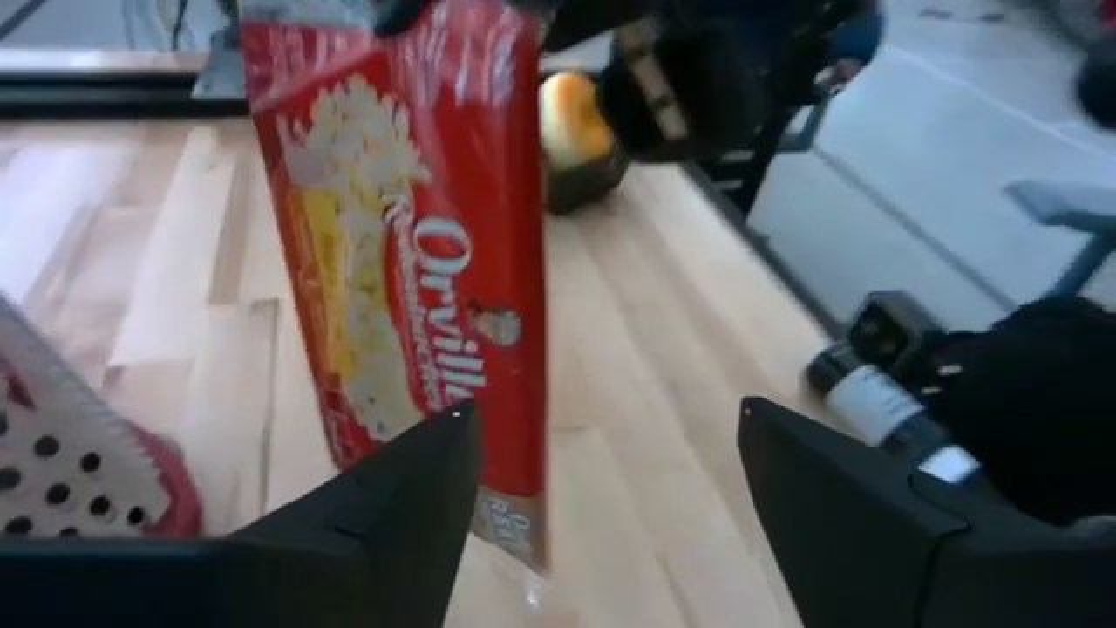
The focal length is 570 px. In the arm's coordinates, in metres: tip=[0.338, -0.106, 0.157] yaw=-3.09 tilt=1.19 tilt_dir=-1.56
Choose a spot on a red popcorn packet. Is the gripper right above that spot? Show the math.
Red popcorn packet: pixel (410, 262)
Going straight down, the gripper lands: below the image
Offset right in the image ≈ -0.052 m
Offset up in the image ≈ 0.060 m
Image right, in the arm's axes = (cos(yaw), sin(yaw)) = (cos(-3.09), sin(-3.09)) = (-0.999, -0.052)
Image up, in the arm's axes = (-sin(yaw), cos(yaw)) = (0.052, -0.999)
Move = offset right · image right + offset up · image up = -0.052 · (-0.999, -0.052) + 0.060 · (0.052, -0.999) = (0.055, -0.057) m
Target = tip + move = (0.338, -0.106) + (0.055, -0.057) = (0.393, -0.163) m
Length of the move = √(0.055² + (-0.057)²) = 0.079 m
Lined up (within 0.02 m)? 0.079 ≥ 0.02, so no
